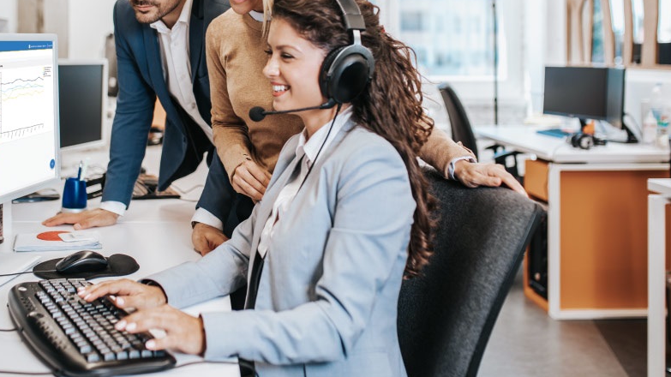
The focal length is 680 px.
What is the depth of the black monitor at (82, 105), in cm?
253.3
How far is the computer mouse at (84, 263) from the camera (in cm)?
126.5
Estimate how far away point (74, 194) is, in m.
1.832
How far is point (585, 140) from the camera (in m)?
3.176
